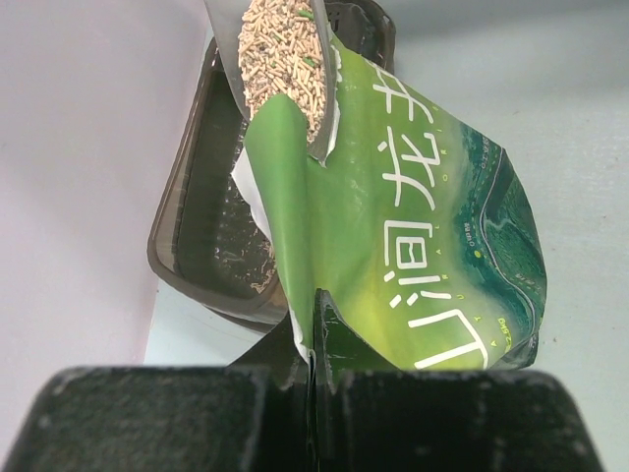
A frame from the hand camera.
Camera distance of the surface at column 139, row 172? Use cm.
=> Roughly 58.6 cm.
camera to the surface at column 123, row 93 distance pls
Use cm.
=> I'd estimate 55.1 cm.
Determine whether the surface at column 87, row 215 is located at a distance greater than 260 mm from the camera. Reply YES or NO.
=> YES.
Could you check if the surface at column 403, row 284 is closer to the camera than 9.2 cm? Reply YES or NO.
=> NO.
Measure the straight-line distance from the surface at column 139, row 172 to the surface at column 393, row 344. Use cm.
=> Roughly 54.1 cm.
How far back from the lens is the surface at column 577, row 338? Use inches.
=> The surface at column 577, row 338 sits about 11.8 in away.
